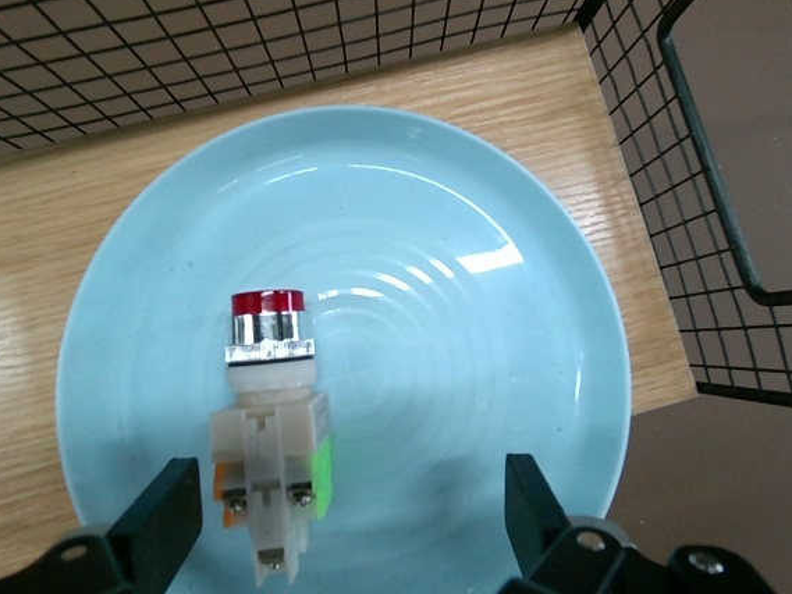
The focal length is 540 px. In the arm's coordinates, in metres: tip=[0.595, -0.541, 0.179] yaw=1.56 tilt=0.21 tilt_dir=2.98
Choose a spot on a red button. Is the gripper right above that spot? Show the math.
Red button: at (273, 415)
Going straight down, the gripper lands at: (357, 450)
Gap right in the picture ≈ -0.023 m
Gap up in the picture ≈ 0.019 m
Picture right, in the arm's axes = (cos(yaw), sin(yaw)) = (cos(1.56), sin(1.56)) = (0.011, 1.000)
Picture up, in the arm's axes = (-sin(yaw), cos(yaw)) = (-1.000, 0.011)
Move = gap right · picture right + gap up · picture up = -0.023 · (0.011, 1.000) + 0.019 · (-1.000, 0.011) = (-0.019, -0.023) m
Goal = tip + move = (0.595, -0.541) + (-0.019, -0.023) = (0.576, -0.564) m
Length of the move = √((-0.019)² + (-0.023)²) = 0.030 m
Lined up (within 0.02 m)? 0.030 ≥ 0.02, so no
